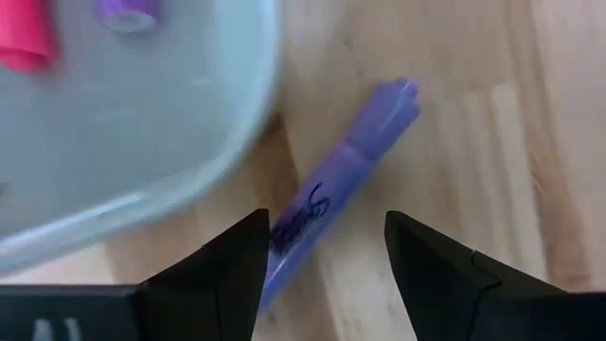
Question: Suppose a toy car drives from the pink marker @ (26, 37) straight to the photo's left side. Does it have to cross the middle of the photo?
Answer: No.

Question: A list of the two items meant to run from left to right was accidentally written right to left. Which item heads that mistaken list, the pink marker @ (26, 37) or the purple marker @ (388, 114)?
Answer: The purple marker.

